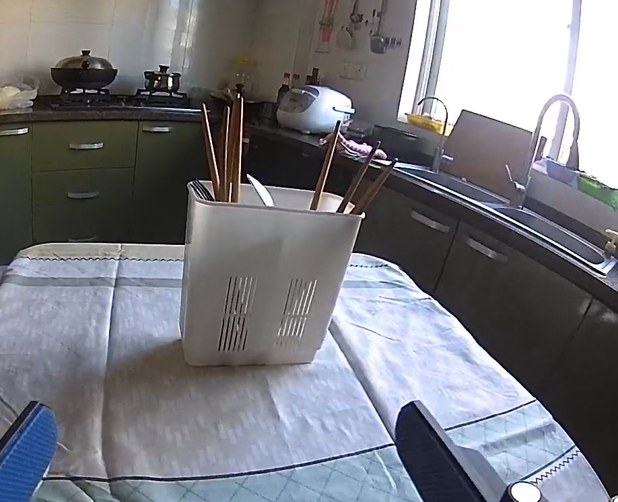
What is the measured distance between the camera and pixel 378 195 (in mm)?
1252

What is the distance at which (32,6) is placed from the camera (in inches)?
59.41

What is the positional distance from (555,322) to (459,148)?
2.973 feet

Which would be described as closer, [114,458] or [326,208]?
[114,458]

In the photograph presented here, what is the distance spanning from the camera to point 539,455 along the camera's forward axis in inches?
13.73

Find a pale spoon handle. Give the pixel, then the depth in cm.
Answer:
(261,192), 36.0 cm

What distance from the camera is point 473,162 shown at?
4.968 ft

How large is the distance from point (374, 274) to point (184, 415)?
0.432 m

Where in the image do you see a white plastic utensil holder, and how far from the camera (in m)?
(268, 276), 0.346 m

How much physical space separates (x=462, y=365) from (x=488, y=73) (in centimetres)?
154.7

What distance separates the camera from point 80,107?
153.5 cm

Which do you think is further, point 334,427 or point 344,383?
point 344,383

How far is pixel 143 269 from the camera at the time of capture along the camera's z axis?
0.513m

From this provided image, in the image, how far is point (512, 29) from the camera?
56.85 inches

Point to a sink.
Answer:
(544, 227)

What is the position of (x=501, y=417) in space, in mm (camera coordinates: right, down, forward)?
(221, 173, 397)

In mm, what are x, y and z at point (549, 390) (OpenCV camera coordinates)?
(611, 314, 856)

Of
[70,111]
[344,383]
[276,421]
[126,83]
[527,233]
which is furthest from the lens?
[126,83]

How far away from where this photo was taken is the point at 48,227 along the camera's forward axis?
157.8 centimetres

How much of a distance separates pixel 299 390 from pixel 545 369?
0.792 metres
